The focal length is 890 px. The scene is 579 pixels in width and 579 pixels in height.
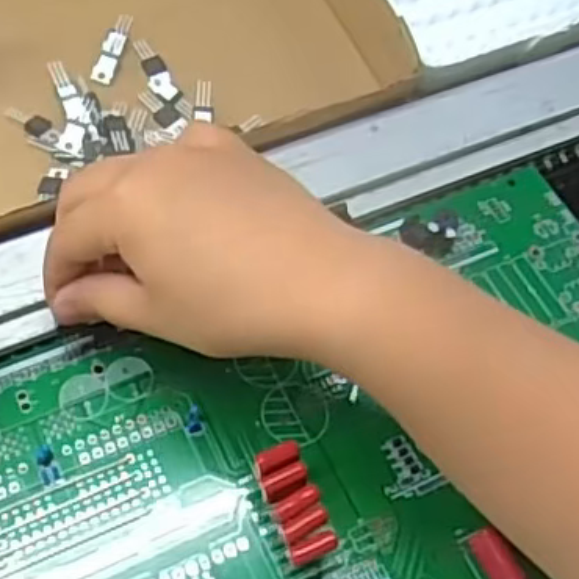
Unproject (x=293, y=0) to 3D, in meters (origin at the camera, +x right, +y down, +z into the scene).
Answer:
(0.002, -0.156, 0.472)

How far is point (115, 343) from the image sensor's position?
0.351 meters

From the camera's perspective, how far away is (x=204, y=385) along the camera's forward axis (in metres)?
0.349

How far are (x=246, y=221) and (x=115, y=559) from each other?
128 mm

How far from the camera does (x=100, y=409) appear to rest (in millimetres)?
339

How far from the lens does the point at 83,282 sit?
316mm

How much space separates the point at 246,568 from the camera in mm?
317

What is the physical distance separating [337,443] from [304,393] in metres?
0.024

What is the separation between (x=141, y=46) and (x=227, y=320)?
20.1 centimetres

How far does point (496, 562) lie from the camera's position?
31.9 cm

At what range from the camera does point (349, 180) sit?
1.281 ft

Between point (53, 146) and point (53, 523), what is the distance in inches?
6.58

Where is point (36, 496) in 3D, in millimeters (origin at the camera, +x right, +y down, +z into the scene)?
(-91, 74, 320)

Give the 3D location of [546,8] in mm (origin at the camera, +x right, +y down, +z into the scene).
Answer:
(138, -151, 478)

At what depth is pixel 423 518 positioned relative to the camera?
0.338 meters

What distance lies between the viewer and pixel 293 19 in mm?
469
